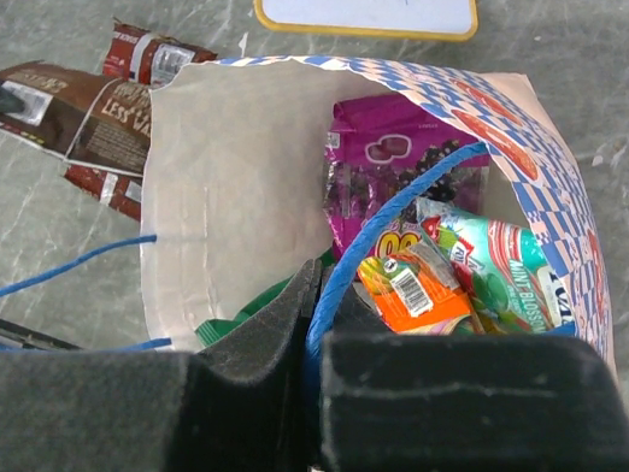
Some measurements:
The surface at (51, 242) lies at roughly 67.7 centimeters from the camera.
Taking depth into account, the surface at (313, 40) and the surface at (328, 78) are 19.1 centimeters apart.
The estimated depth of the surface at (328, 78) from the camera is 37.3 centimeters.
The estimated distance from the surface at (199, 158) to the surface at (51, 242) is 43.7 centimeters.
Comparing how far the surface at (271, 41) and the surface at (538, 88) are from the camera, the nearer is the surface at (538, 88).
